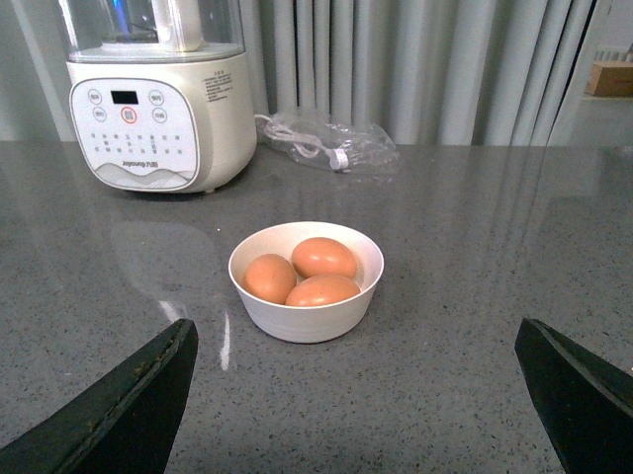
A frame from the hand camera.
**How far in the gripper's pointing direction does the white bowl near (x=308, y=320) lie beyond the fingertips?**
Something like 12.6cm.

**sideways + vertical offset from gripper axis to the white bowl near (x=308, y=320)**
Go 1.5cm left and 10.8cm down.

